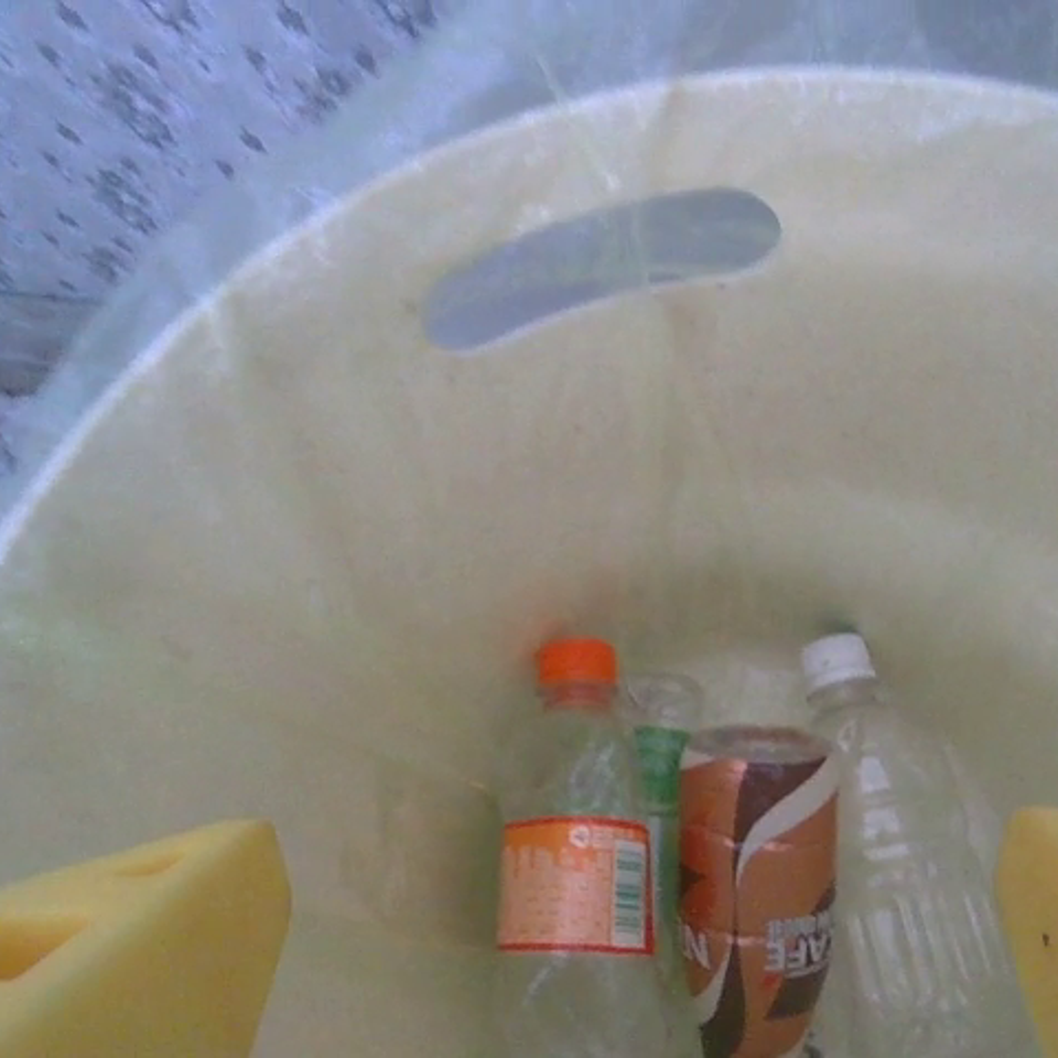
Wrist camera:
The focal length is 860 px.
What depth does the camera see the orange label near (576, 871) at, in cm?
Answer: Roughly 28.5 cm.
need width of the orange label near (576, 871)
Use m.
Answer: Roughly 0.050 m.
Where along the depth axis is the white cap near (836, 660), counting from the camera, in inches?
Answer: Roughly 15.0 in.
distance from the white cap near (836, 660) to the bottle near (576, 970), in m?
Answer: Roughly 0.174 m.
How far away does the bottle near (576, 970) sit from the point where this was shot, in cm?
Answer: Roughly 27.2 cm.
